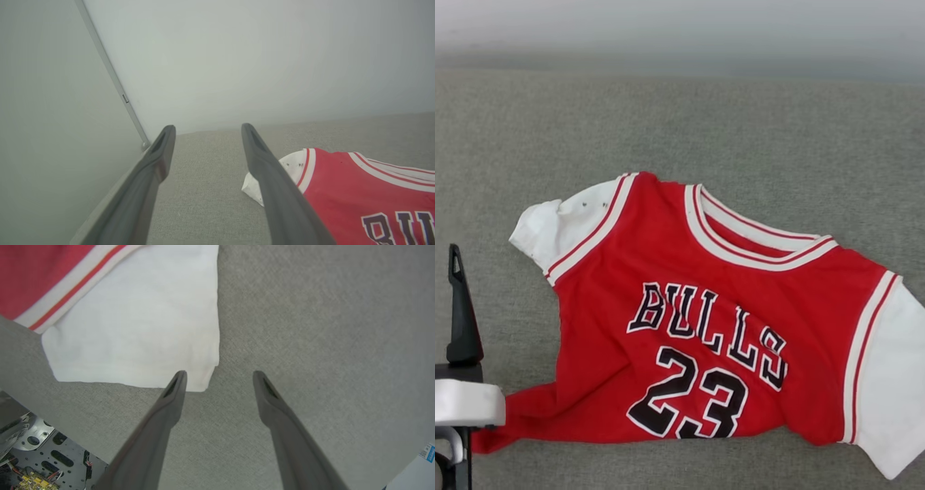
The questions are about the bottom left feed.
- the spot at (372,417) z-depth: 192 millimeters
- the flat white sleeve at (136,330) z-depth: 133 millimeters
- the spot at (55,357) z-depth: 136 millimeters
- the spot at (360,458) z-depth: 209 millimeters
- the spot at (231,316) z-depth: 137 millimeters
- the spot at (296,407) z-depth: 170 millimeters
